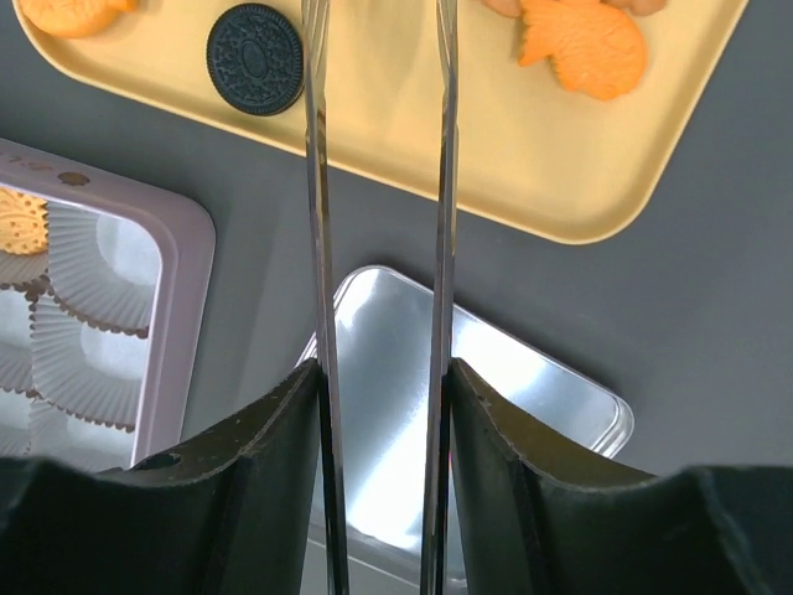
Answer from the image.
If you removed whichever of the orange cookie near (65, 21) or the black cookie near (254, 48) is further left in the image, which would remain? the black cookie
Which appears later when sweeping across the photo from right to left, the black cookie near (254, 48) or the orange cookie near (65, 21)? the orange cookie
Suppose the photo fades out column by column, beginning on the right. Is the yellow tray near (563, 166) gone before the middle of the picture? yes
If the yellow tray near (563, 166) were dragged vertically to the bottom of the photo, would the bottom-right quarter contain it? yes
